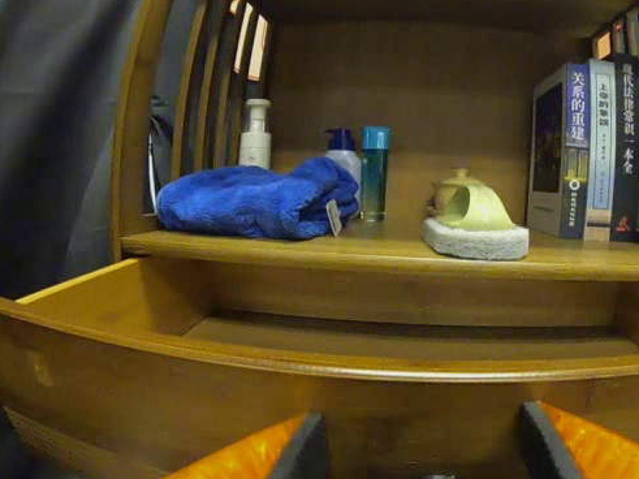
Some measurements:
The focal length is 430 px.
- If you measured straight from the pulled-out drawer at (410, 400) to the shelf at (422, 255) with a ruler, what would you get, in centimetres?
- 20.7 cm
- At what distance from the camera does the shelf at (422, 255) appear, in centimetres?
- 33.3 cm
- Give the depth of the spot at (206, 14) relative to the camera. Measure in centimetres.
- 45.8 cm
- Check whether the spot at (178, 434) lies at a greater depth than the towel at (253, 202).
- no
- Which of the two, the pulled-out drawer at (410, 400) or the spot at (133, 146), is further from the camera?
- the spot at (133, 146)
